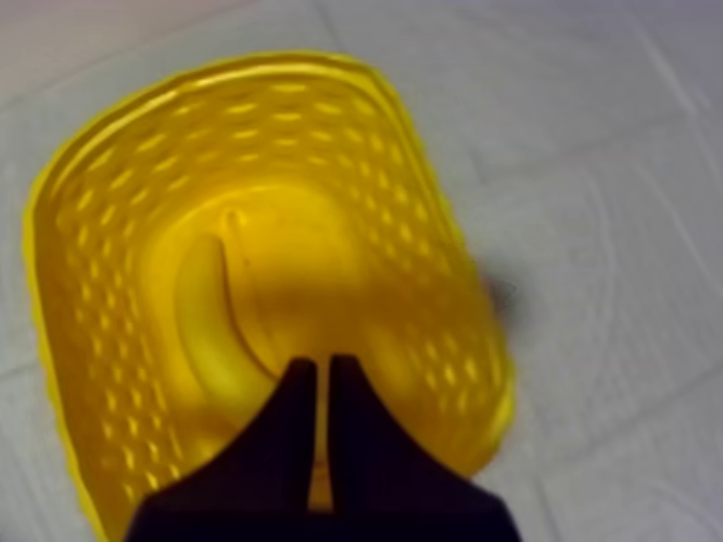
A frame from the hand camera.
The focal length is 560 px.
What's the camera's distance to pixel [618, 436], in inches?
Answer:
12.0 inches.
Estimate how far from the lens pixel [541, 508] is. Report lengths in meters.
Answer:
0.294 meters.
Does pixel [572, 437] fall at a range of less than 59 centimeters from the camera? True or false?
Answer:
True.
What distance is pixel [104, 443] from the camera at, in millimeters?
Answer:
220 millimeters.
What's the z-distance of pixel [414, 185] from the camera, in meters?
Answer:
0.250 meters.
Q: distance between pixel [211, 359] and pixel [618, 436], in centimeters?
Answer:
24.7 centimeters.
